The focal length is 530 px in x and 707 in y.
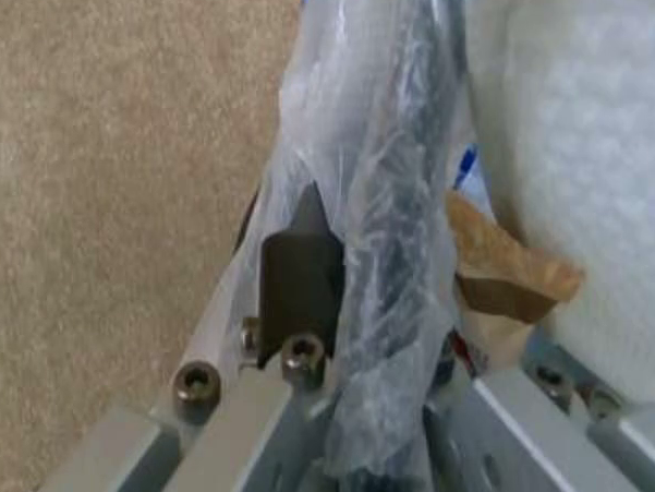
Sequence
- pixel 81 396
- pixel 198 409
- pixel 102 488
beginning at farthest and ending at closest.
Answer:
pixel 81 396
pixel 198 409
pixel 102 488

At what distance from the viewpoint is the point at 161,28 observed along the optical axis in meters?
0.50

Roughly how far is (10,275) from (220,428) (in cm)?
39.7

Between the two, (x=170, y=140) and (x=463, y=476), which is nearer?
(x=463, y=476)

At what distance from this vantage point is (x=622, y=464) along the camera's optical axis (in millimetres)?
86

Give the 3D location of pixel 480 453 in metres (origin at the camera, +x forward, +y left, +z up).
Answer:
(0.092, -0.025, -0.026)

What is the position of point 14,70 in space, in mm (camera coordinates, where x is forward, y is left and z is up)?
(438, 276, 116)

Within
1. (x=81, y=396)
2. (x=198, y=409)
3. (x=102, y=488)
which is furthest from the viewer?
(x=81, y=396)

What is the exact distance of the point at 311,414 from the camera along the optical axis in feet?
0.32

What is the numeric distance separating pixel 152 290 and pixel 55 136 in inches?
5.18

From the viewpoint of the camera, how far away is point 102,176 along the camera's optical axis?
448mm

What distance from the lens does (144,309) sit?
0.44m

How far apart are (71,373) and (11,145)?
155mm

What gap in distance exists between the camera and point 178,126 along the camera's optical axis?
1.599 feet

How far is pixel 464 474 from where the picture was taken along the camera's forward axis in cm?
9.7

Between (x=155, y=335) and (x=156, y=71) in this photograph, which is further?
(x=156, y=71)

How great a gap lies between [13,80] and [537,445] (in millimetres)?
486

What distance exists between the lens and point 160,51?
49.6 centimetres

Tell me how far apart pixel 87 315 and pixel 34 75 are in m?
0.17

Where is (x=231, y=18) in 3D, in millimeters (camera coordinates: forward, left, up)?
(531, 99, 176)

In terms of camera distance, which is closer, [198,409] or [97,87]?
[198,409]

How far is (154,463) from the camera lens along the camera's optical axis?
0.264 ft

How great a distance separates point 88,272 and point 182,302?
81 mm
